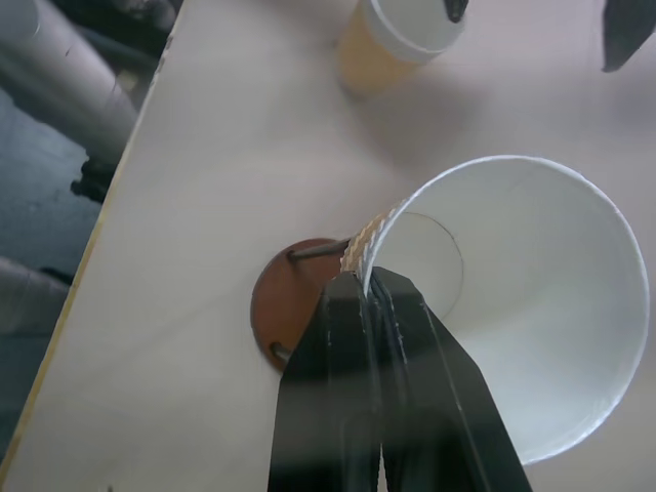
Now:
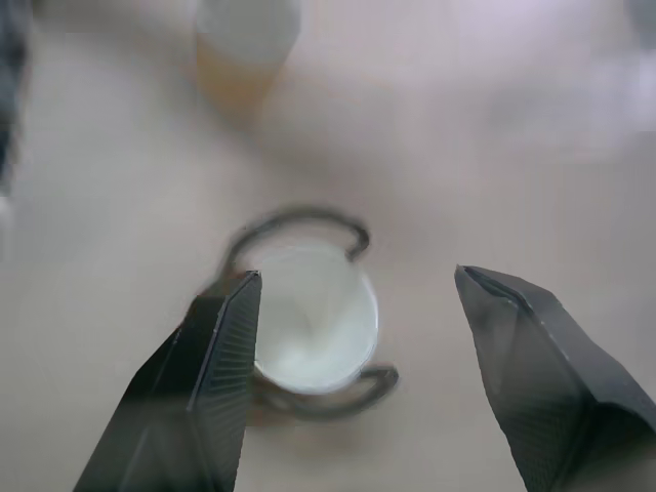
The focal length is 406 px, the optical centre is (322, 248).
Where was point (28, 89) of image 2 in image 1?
[177, 22]
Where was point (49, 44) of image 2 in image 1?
out of view
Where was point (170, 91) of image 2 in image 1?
[299, 58]
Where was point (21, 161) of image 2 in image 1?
[155, 89]
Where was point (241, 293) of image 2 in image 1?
on the gripper
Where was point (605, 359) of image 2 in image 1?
on the gripper
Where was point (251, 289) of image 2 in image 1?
on the gripper
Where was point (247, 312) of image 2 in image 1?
on the gripper
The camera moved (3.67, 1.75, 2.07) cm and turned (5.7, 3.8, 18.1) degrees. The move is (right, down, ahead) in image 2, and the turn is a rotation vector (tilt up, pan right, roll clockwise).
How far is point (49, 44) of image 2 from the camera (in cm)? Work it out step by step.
Same point in image 1: out of view, so can't triangulate
Depth by eye ≈ 29.2 cm
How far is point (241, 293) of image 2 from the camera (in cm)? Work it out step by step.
Same point in image 1: it moves with the camera, so can't triangulate
Depth by eye ≈ 8.1 cm
